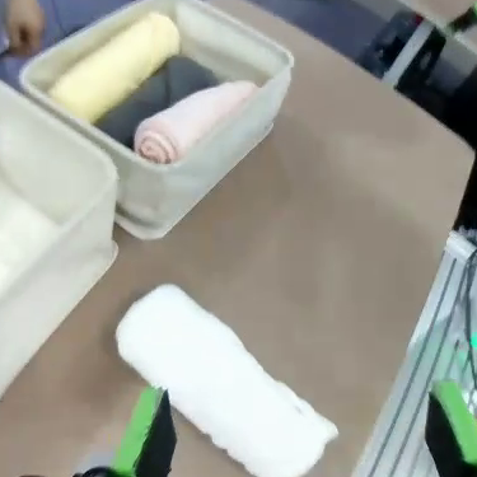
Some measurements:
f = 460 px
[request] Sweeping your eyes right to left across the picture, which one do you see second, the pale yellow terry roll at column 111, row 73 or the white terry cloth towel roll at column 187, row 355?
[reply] the pale yellow terry roll
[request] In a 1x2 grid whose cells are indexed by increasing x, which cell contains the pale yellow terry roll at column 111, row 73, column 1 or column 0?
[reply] column 0
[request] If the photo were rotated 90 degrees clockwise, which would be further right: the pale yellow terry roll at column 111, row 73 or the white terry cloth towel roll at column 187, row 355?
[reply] the pale yellow terry roll
